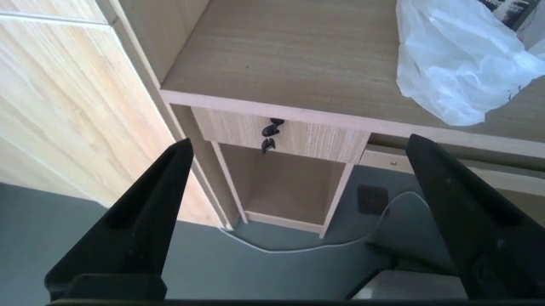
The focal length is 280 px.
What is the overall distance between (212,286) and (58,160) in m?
0.550

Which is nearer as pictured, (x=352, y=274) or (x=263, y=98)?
(x=263, y=98)

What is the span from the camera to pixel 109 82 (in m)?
0.377

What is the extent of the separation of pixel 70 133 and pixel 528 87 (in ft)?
2.450

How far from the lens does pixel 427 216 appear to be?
0.947m

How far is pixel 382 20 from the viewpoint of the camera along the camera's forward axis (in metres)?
0.463

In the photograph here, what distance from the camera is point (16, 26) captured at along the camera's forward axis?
12.76 inches

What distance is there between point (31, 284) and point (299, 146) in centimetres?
102.2

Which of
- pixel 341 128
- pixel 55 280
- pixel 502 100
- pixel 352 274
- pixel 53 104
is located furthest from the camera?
pixel 352 274

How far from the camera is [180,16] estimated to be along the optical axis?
1.373 feet

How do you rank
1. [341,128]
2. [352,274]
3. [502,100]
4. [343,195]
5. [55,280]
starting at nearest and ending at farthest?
[55,280], [502,100], [341,128], [352,274], [343,195]

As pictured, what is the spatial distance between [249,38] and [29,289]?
3.474 feet

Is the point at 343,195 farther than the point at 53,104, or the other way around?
the point at 343,195

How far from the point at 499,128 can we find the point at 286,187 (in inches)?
24.88

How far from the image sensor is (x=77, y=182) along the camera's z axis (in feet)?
2.527

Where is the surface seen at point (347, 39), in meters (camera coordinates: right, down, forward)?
(0.119, -0.189, 0.438)

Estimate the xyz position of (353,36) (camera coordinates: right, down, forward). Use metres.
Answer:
(0.132, -0.196, 0.443)

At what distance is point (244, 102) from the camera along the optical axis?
376mm

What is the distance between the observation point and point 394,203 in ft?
3.200

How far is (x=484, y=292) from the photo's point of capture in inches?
3.23

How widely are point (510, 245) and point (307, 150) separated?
394mm

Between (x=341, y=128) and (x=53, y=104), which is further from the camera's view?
(x=53, y=104)

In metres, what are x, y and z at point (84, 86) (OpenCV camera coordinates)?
(-0.265, -0.104, 0.394)
